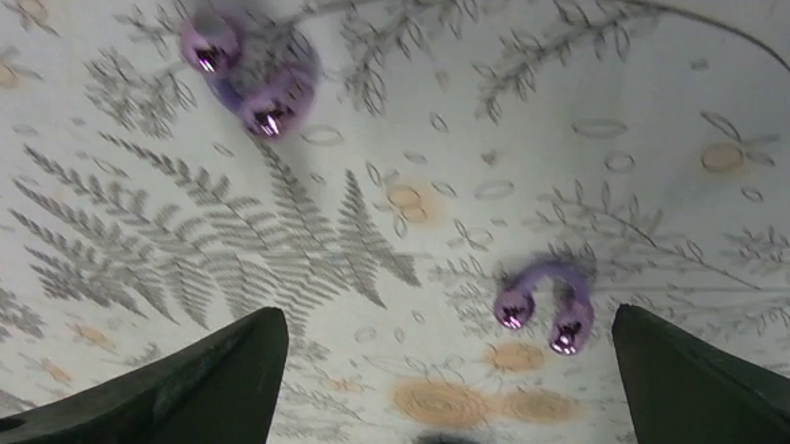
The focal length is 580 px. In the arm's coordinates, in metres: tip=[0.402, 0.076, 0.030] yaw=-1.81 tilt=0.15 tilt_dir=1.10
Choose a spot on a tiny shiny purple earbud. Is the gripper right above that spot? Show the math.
Tiny shiny purple earbud: pixel (571, 323)
Spot straight below the gripper: (463, 242)
Gap right in the image ≈ 0.033 m
Gap up in the image ≈ -0.022 m
Image right, in the arm's axes = (cos(yaw), sin(yaw)) = (cos(-1.81), sin(-1.81)) = (-0.237, -0.972)
Image up, in the arm's axes = (-sin(yaw), cos(yaw)) = (0.972, -0.237)
Move = gap right · image right + gap up · image up = 0.033 · (-0.237, -0.972) + (-0.022) · (0.972, -0.237) = (-0.029, -0.027) m
Goal = tip + move = (0.402, 0.076) + (-0.029, -0.027) = (0.373, 0.049) m
Length of the move = √((-0.029)² + (-0.027)²) = 0.040 m
Lined up (within 0.02 m)? 0.040 ≥ 0.02, so no
